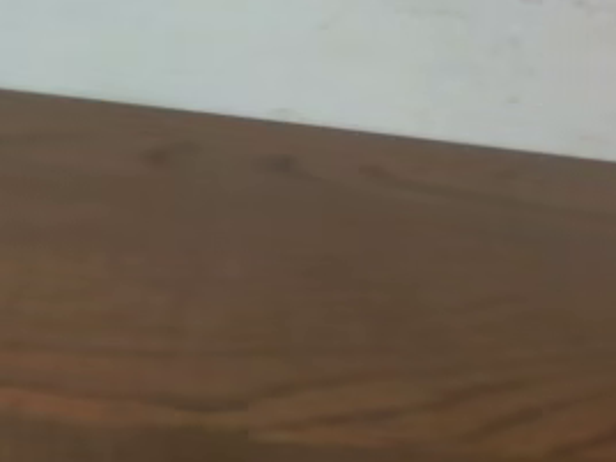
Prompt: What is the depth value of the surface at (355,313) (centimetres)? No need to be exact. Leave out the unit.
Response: 41

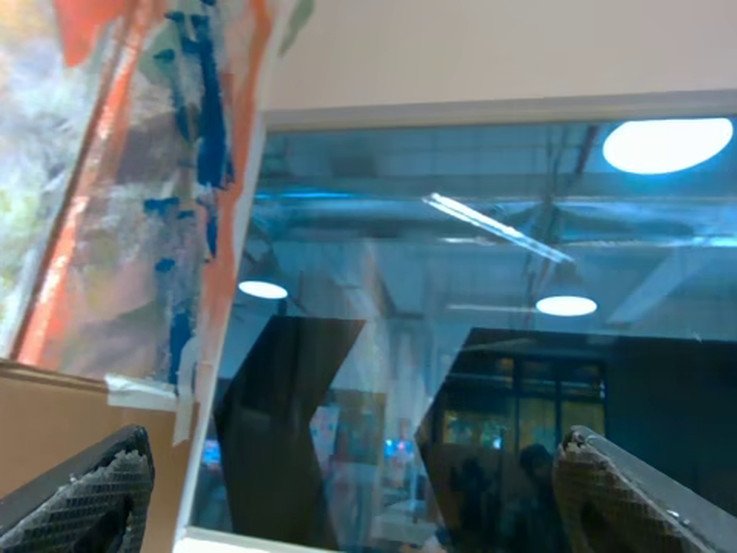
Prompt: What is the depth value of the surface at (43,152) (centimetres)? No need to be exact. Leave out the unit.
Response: 60

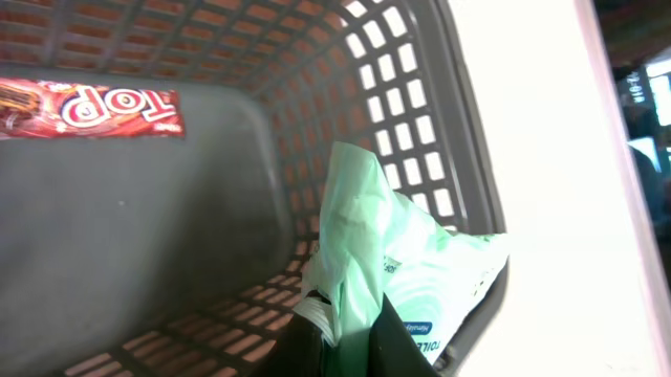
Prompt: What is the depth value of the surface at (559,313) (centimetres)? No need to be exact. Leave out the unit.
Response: 54

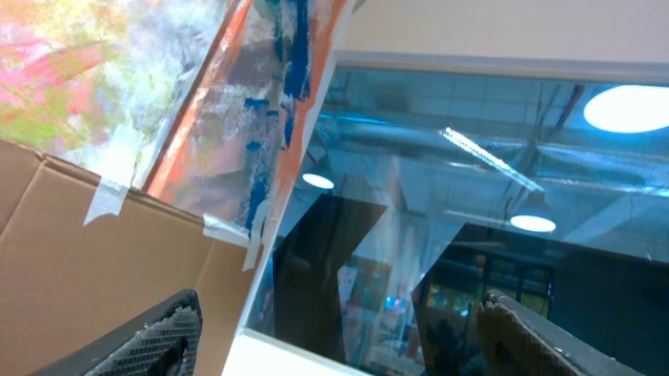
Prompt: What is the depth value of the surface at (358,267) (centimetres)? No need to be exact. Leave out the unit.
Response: 92

